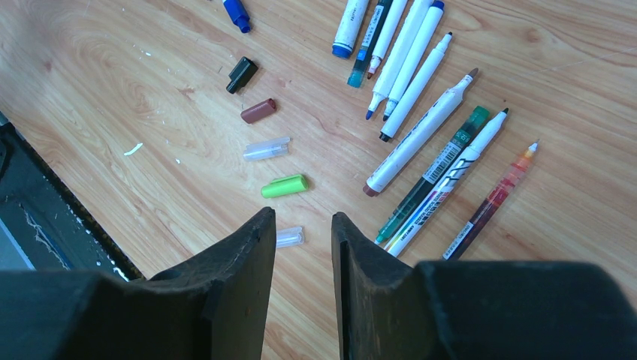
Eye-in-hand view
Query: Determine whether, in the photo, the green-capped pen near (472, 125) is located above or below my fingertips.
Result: Above.
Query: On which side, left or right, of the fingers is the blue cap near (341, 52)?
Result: Right.
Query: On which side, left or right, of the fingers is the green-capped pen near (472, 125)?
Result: Right.
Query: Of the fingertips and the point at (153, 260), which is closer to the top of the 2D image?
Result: The fingertips.
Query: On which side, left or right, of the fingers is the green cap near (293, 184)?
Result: Left.
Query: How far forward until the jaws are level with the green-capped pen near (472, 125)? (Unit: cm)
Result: About 8 centimetres.
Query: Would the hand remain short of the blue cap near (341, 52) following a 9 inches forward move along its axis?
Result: No.
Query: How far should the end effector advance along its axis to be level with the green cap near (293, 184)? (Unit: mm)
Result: About 83 millimetres.
